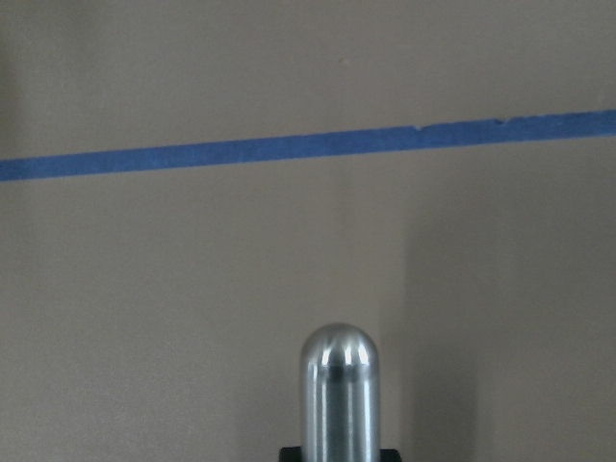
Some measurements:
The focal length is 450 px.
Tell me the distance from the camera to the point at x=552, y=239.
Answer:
about 0.180 m
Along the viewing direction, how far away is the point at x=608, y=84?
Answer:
about 0.173 m
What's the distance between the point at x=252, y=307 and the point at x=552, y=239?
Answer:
about 0.128 m
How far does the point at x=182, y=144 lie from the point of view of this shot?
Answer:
about 0.199 m
